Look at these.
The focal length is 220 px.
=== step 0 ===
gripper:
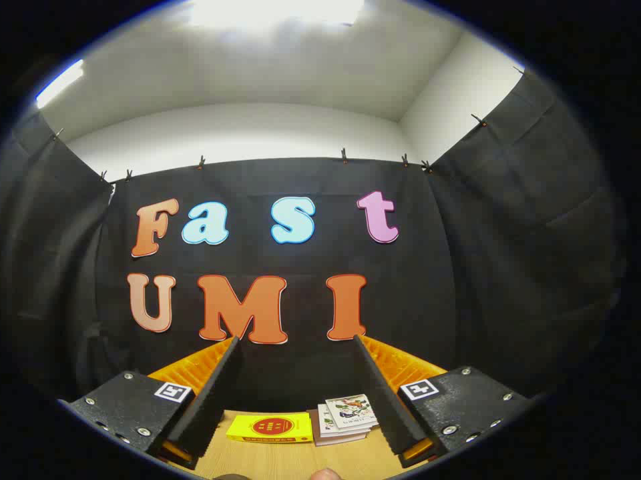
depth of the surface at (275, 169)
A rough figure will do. 106 cm
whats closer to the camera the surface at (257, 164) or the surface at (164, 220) the surface at (164, 220)
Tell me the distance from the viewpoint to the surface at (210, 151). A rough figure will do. 175 cm
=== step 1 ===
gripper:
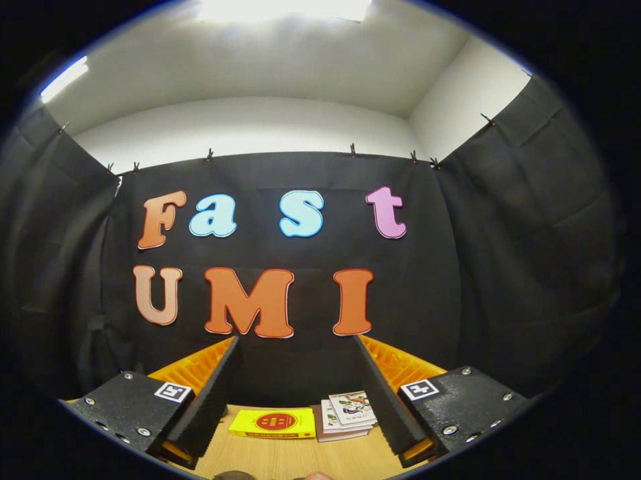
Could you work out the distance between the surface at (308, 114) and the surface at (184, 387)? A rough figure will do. 271 cm
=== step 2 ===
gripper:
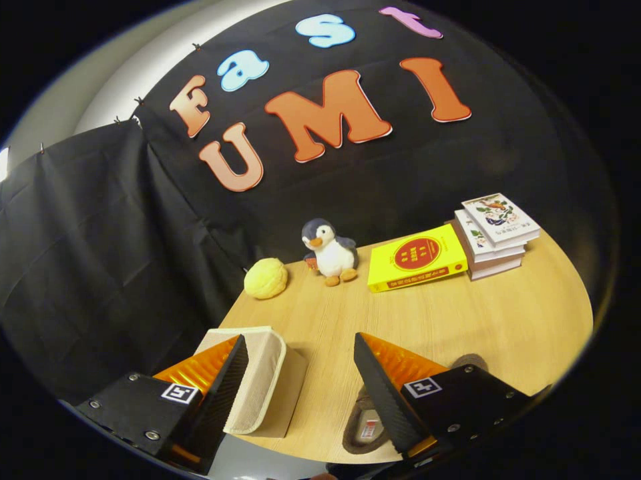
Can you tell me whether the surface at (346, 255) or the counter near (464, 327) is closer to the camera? the counter near (464, 327)
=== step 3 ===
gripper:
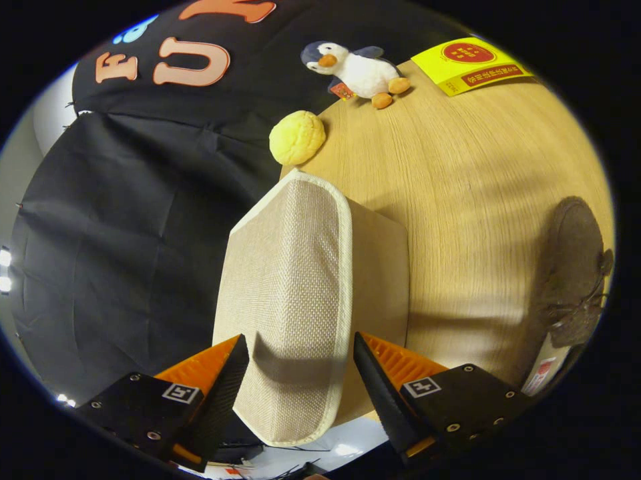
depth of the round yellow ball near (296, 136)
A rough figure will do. 47 cm
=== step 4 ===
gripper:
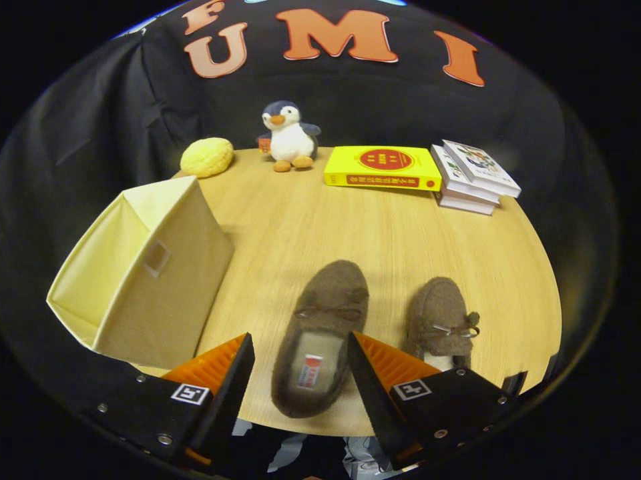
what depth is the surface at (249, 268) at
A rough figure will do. 34 cm
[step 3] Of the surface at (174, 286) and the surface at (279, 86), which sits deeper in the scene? the surface at (174, 286)
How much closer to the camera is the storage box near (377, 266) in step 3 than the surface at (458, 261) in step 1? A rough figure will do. 73 cm
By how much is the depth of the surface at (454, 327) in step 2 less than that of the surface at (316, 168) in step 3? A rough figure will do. 15 cm
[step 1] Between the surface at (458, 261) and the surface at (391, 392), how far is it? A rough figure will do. 108 cm
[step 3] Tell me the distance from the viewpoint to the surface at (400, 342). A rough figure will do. 21 cm
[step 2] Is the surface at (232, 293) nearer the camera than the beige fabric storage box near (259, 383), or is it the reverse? the beige fabric storage box near (259, 383)
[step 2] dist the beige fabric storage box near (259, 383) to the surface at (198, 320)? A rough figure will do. 91 cm
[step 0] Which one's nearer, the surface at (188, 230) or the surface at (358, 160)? the surface at (188, 230)
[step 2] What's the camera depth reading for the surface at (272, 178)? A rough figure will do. 82 cm
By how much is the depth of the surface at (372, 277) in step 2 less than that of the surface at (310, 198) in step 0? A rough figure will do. 42 cm
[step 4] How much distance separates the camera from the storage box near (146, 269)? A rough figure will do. 16 cm
